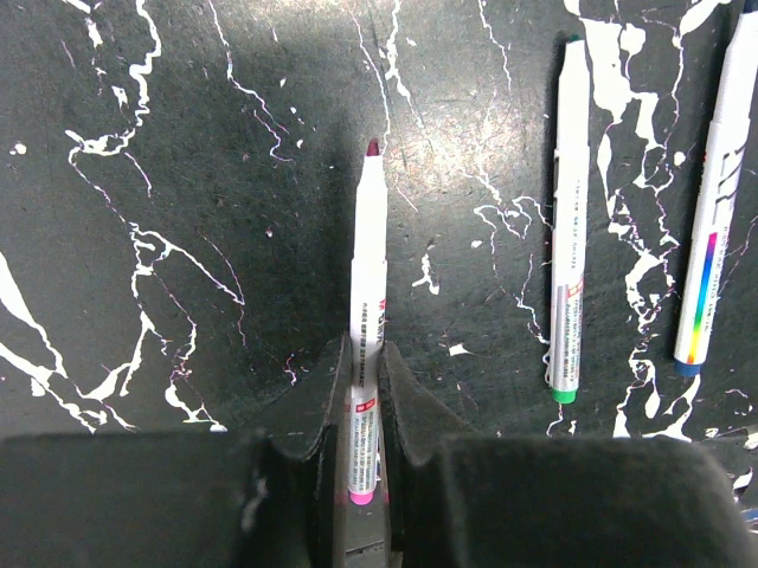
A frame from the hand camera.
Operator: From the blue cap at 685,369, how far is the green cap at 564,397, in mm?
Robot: Roughly 51 mm.
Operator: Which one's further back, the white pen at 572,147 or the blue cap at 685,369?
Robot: The farther one is the blue cap.
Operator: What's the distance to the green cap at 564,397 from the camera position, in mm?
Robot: 182 mm, roughly.
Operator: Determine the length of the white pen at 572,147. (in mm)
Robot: I'd guess 128 mm.
